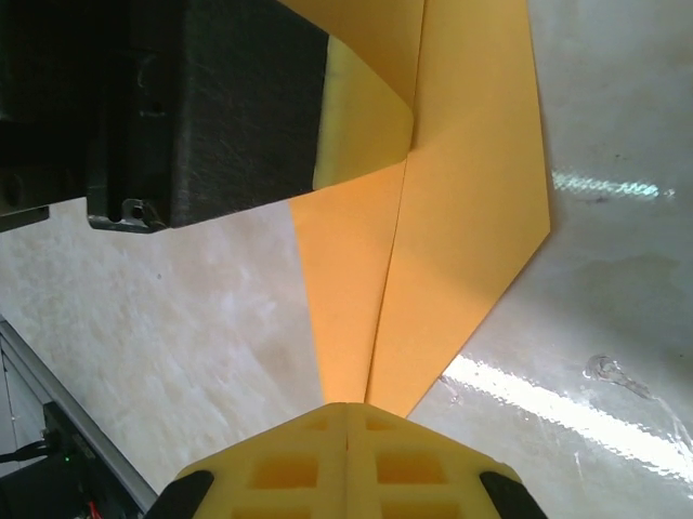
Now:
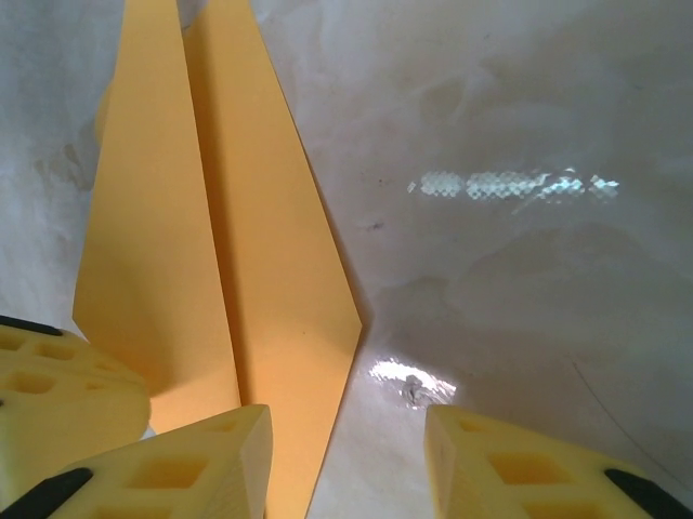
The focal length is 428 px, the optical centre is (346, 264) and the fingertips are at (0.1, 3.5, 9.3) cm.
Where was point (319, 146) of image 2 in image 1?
[551, 112]
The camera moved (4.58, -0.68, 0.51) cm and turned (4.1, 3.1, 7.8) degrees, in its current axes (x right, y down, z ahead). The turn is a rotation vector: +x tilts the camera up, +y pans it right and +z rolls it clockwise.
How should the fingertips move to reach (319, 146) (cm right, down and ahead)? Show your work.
Same point in image 1: (551, 112)
Lens distortion: small
Corrected for the turn = (551, 112) rotated by (-4.1, -3.1, -7.8) degrees = (500, 125)
Disparity in x = 500 - 319 = 181 px
Pixels from centre = 500 - 346 = 154 px
Depth = (focal length * move right - pixels from centre * move ahead) / disparity = (428 * 4.58 - 154 * 0.51) / 181 = (1960.24 - 78.54) / 181 = 1881.7 / 181 = 10.4 cm
Right of the camera = (x - centre x) * depth / focal length = (319 - 346) * 10.4 / 428 = -0.7 cm
Down from the camera = (y - centre y) * depth / focal length = (146 - 264) * 10.4 / 428 = -2.9 cm
From the fingertips = (right, down, depth) - fingertips = (-0.7, -2.9, 10.4) - (0.1, 3.5, 9.3) = (-0.8, -6.4, 1.1) cm
Is that point where the fingertips would close? no
